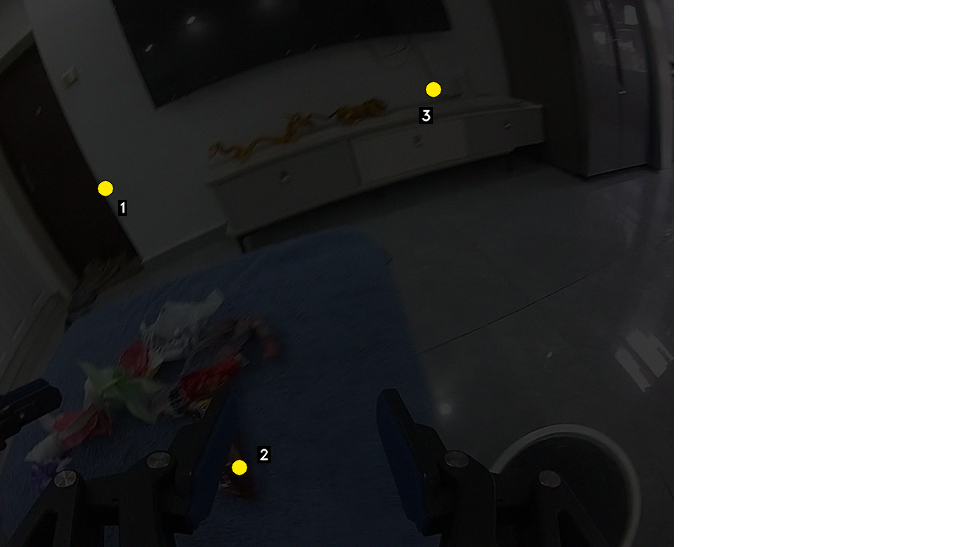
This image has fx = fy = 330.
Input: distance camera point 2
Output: The camera is 200 mm from point 2.
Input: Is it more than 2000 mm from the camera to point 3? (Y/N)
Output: N
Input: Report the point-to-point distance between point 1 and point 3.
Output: ~1835 mm
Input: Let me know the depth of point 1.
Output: 1404 mm.
